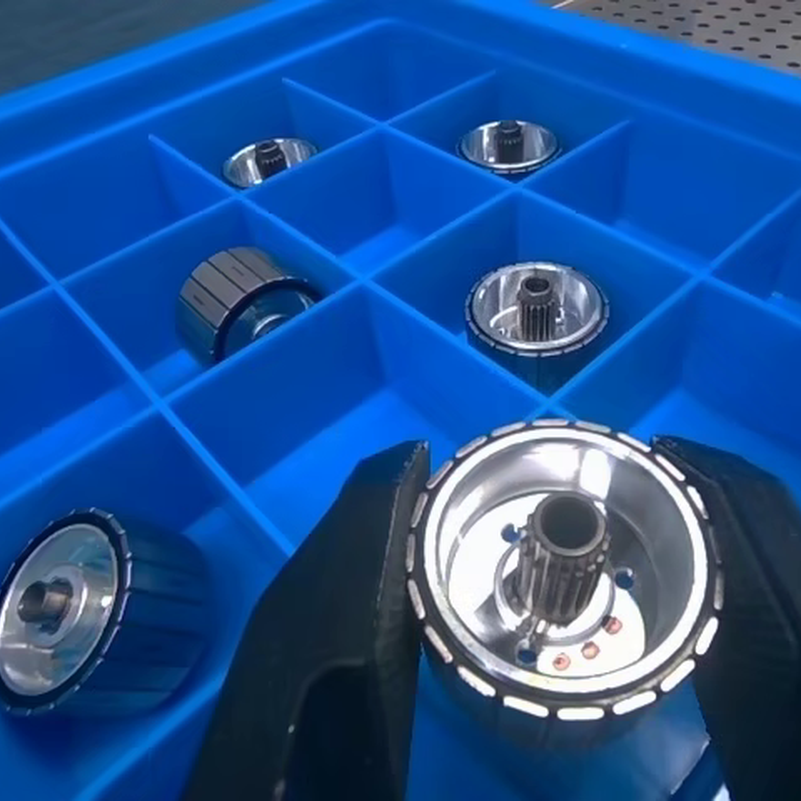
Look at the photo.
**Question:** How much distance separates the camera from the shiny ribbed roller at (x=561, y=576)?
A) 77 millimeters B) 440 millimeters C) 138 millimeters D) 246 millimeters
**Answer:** A

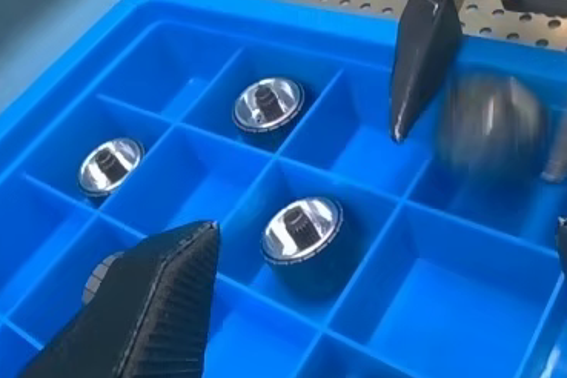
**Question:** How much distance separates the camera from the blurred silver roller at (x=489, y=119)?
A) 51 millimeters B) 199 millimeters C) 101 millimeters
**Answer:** B

